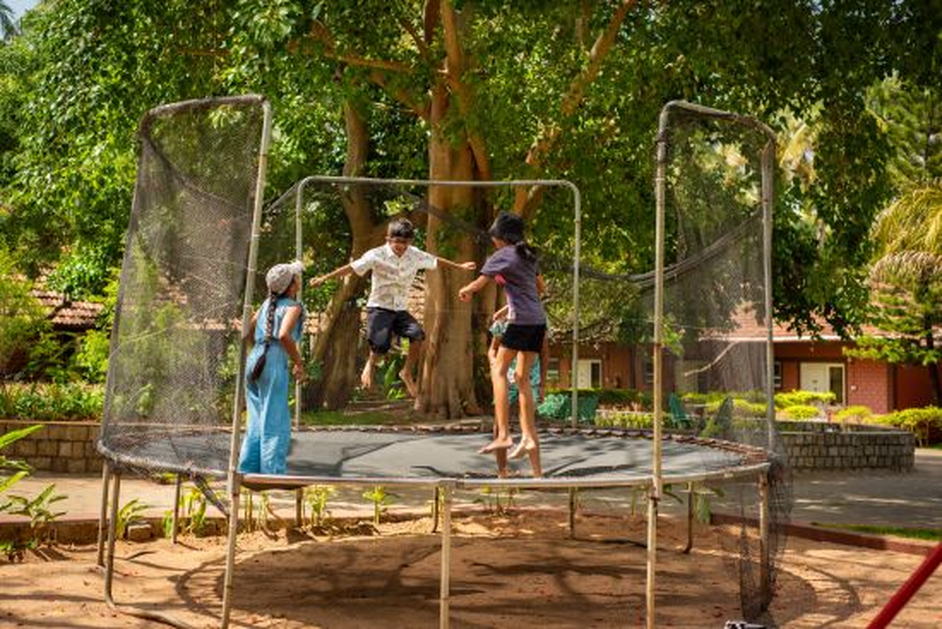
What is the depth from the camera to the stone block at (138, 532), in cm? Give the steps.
Edges: (125, 532), (152, 532)
True size across the view ≈ 19.1 cm
Size in pixels = 152 - 125 = 27 px
Focal length ≈ 1210 px
Distance from the camera = focal length * true size / size in pixels = 1210 * 19.1 / 27 = 856.0 cm
